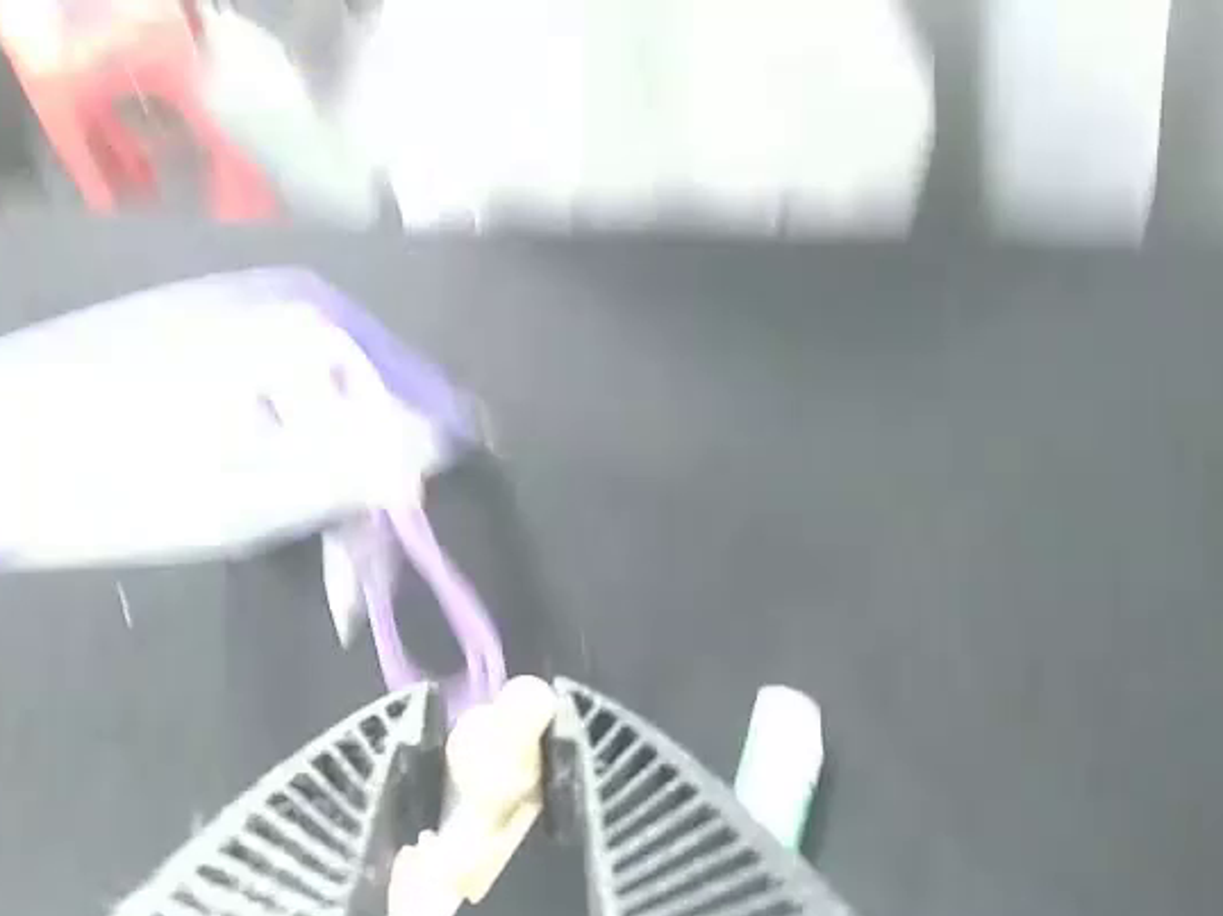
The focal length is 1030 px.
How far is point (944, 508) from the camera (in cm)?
35.5
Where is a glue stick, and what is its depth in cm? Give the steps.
Pixel: (780, 762)
Endpoints: (742, 756), (821, 776)
Size in the image = √((821 - 742)² + (776 - 756)²) = 81 px
Actual size ≈ 2.4 cm
Distance from the camera = focal length · actual size / size in the image = 1030 · 2.4 / 81 = 30.5 cm
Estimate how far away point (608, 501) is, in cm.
40.2
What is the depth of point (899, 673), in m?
0.328
